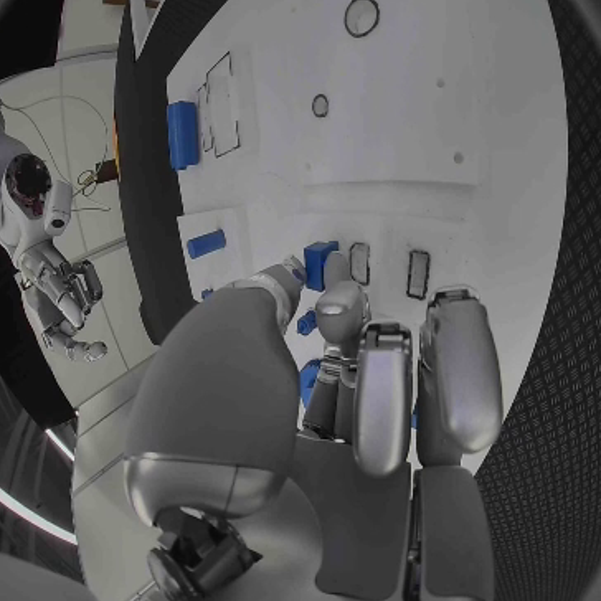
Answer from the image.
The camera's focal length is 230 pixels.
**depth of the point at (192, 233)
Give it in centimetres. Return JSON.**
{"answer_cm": 26.2}

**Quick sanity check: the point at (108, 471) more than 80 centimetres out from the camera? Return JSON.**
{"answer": true}

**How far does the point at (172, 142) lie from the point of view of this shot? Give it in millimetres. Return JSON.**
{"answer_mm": 200}

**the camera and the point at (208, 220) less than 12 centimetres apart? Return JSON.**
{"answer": false}

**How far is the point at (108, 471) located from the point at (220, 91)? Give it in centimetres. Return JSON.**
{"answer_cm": 210.7}

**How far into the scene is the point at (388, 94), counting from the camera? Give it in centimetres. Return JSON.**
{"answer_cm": 9.3}

